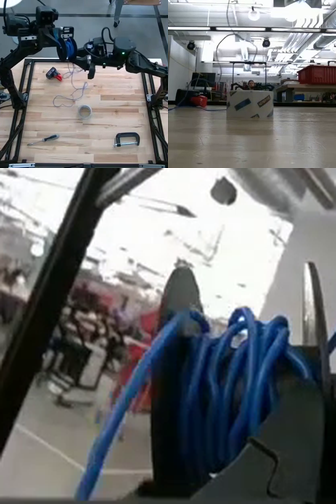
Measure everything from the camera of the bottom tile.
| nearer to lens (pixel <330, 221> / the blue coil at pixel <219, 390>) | the blue coil at pixel <219, 390> |
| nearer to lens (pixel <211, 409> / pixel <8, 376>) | pixel <211, 409> |
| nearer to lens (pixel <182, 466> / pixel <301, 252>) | pixel <182, 466> |
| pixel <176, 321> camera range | 0.123 m |
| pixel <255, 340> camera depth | 0.111 m |
